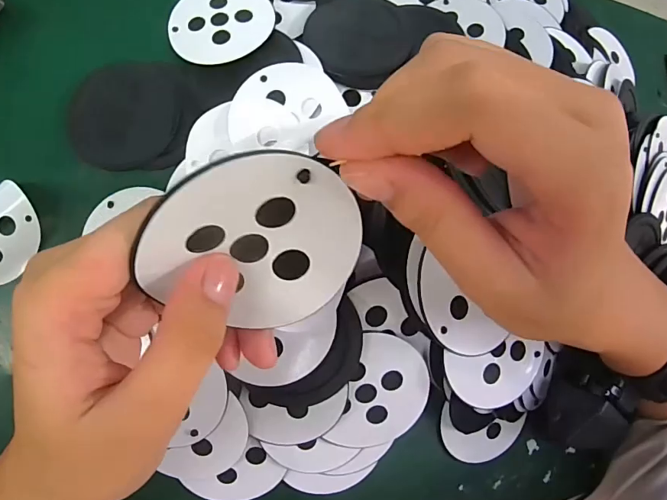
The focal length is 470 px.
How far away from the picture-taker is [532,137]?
89mm

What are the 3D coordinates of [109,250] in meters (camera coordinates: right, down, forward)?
(-0.054, 0.001, 0.105)

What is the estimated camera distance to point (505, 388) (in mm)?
225

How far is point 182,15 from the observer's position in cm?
24.0

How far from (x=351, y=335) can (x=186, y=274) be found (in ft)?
0.357

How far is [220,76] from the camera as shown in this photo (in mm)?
240

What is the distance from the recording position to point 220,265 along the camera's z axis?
124 mm

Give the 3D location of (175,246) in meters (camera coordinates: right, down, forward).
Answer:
(-0.039, -0.001, 0.113)

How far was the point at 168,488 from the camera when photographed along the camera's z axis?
218mm

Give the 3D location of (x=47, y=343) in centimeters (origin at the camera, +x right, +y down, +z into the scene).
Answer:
(-6.9, 2.5, 9.9)

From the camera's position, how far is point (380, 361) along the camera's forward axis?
0.222m

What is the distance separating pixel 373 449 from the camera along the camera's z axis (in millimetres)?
239

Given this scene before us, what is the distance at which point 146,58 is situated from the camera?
23.5 cm
